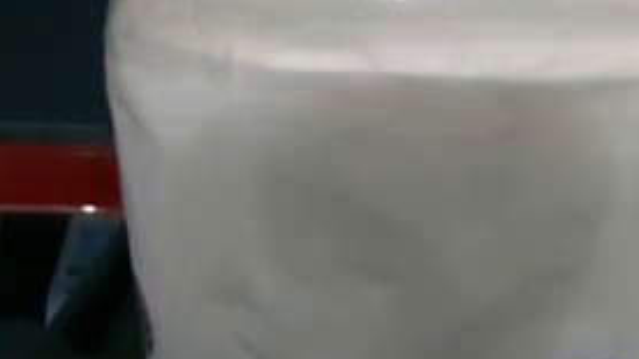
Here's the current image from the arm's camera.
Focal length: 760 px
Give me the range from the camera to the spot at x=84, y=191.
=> 39.2 centimetres
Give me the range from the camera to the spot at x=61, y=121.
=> 39.1 centimetres
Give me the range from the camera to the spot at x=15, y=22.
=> 42.5 centimetres
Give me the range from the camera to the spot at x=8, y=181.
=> 38.8 centimetres
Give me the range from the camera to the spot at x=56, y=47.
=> 41.9 centimetres
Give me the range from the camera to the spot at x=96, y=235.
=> 74.1 centimetres
